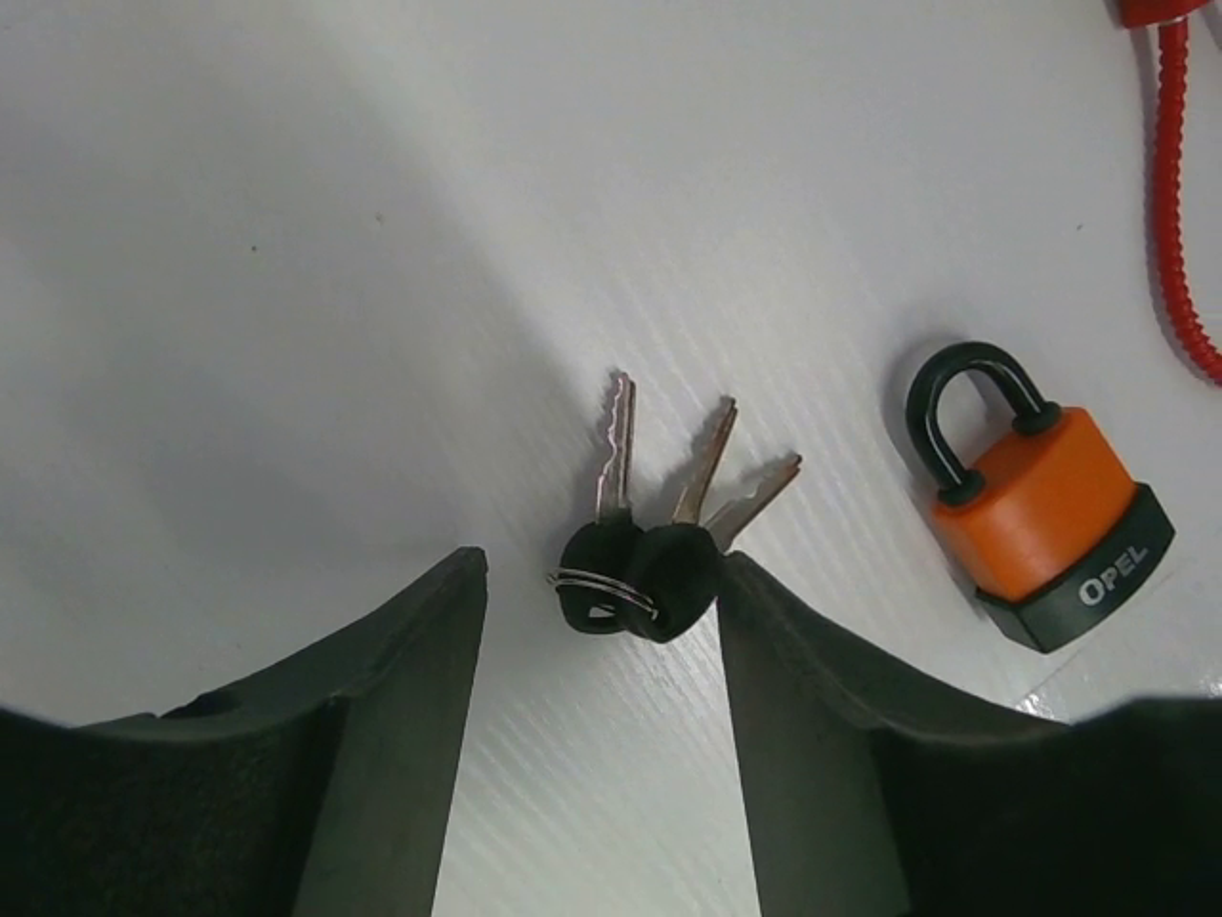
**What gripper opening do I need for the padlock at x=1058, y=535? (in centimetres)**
4.3 cm

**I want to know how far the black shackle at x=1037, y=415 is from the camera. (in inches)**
6.7 in

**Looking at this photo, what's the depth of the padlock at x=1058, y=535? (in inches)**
6.6 in

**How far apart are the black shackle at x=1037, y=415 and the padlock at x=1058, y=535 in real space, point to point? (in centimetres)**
2.8 cm

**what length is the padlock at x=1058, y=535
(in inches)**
2.8 in

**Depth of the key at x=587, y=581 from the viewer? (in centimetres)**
14.5 cm

